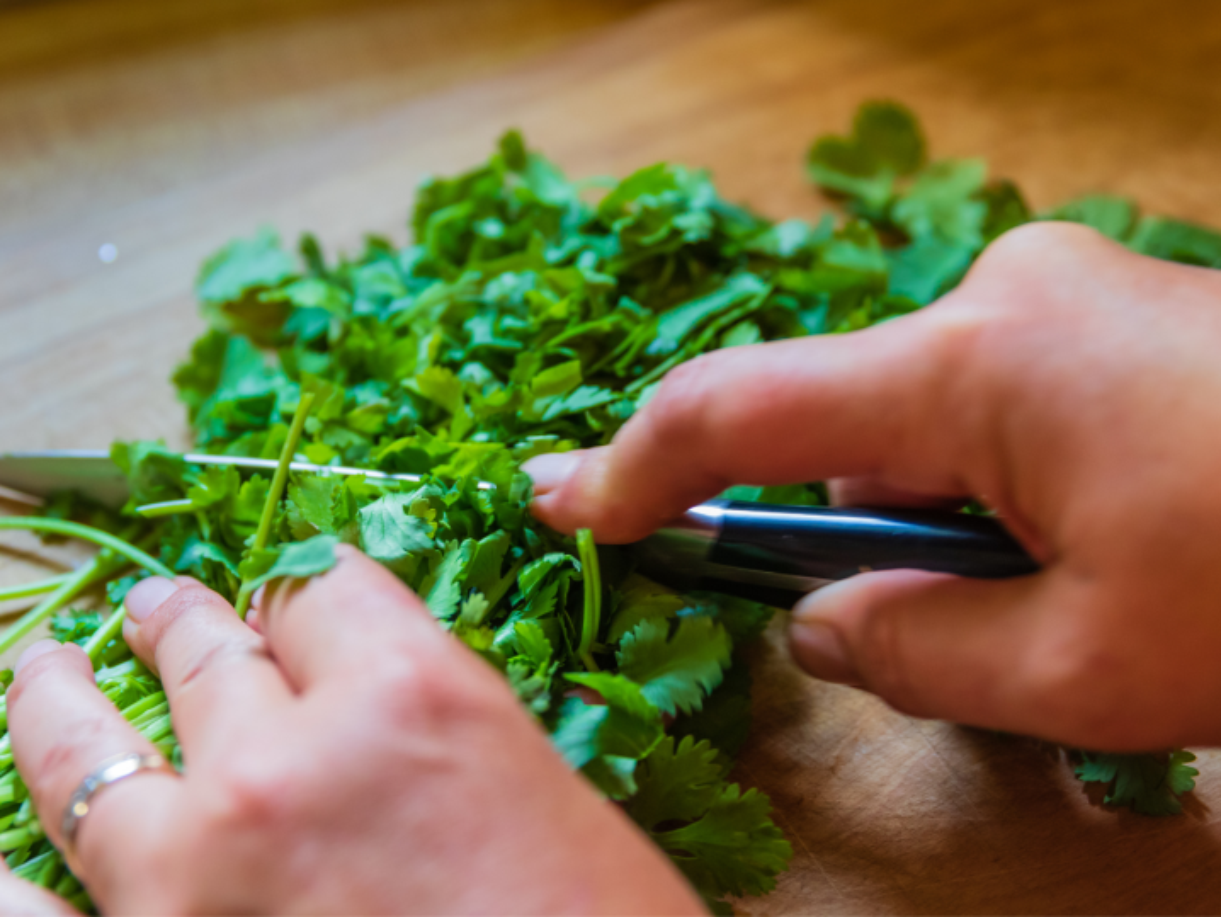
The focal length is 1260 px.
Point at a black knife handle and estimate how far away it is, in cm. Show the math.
Pixel: (820, 548)
Edge pixels: (636, 552), (1017, 545)
Size in the image = √((1017 − 636)² + (552 − 545)²) = 381 px
Physical size ≈ 6.8 cm
Depth = focal length × physical size / size in the image = 1260 × 6.8 / 381 = 22.5 cm
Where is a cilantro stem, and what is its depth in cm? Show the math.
Pixel: (276, 494)
Edge pixels: (238, 616), (310, 392)
Size in the image = √((310 − 238)² + (616 − 392)²) = 235 px
Physical size ≈ 4.5 cm
Depth = focal length × physical size / size in the image = 1260 × 4.5 / 235 = 24.1 cm
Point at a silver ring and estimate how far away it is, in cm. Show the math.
Pixel: (97, 785)
Edge pixels: (60, 829), (155, 754)
Size in the image = √((155 − 60)² + (829 − 754)²) = 121 px
Physical size ≈ 1.9 cm
Depth = focal length × physical size / size in the image = 1260 × 1.9 / 121 = 19.8 cm
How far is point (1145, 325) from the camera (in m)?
0.18
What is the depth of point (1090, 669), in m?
0.18
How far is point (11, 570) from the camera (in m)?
0.29
